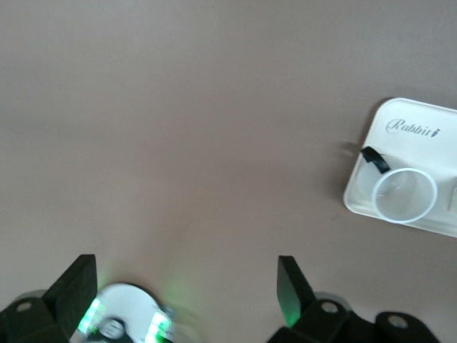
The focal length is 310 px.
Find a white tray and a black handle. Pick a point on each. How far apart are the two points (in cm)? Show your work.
White tray: pixel (413, 131), depth ≈ 52.4 cm
Black handle: pixel (371, 156), depth ≈ 48.9 cm
Difference across the image ≈ 10.2 cm
Depth difference = 52.4 − 48.9 = 3.5 cm
Distance = √(difference across the image² + depth difference²) = √(10.2² + 3.5²) = 10.8 cm
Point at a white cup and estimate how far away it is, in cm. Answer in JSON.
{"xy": [401, 192], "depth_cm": 54.6}
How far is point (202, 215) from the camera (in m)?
0.62
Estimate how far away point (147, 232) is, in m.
0.65
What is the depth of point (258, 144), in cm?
56.5
